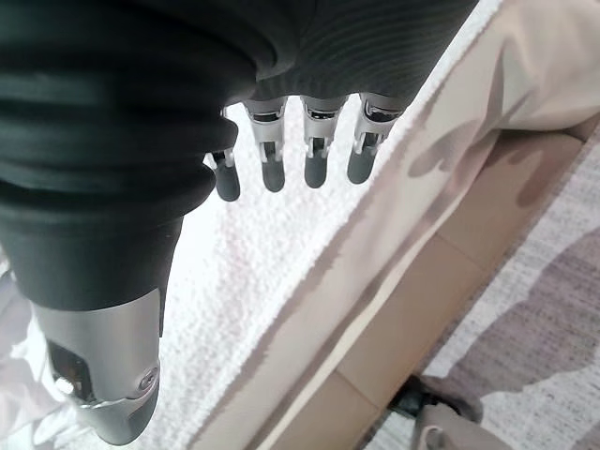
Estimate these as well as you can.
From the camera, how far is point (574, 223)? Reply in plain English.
603 mm.
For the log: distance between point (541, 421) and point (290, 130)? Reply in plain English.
That's roughly 652 mm.
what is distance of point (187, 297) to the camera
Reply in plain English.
It's 254 mm away.
